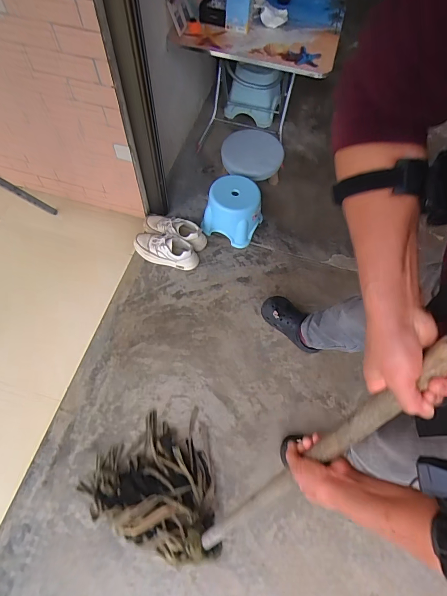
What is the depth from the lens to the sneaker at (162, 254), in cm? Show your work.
Edge pixels: (133, 242), (199, 258)
Physical size across the line of sight ≈ 26.6 cm
Size in pixels = √((199 − 133)² + (258 − 242)²) = 68 px
Focal length ≈ 330 px
Depth = focal length × physical size / size in pixels = 330 × 26.6 / 68 = 129.1 cm
